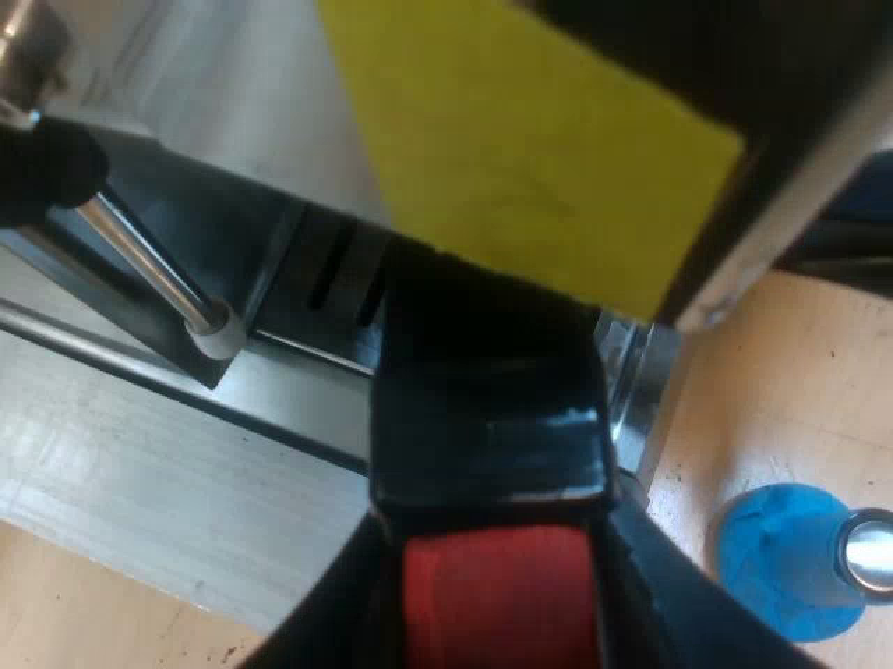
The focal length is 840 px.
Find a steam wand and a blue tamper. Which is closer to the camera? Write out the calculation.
Steam wand: at (140, 265), depth ≈ 17.9 cm
Blue tamper: at (789, 558), depth ≈ 25.4 cm
Depths: 17.9 < 25.4
Answer: steam wand
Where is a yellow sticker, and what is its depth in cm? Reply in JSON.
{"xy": [544, 154], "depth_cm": 5.7}
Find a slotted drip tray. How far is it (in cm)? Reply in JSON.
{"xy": [335, 272], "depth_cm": 25.8}
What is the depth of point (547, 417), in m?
0.090
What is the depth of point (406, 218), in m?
0.072
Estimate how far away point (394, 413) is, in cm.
9.1
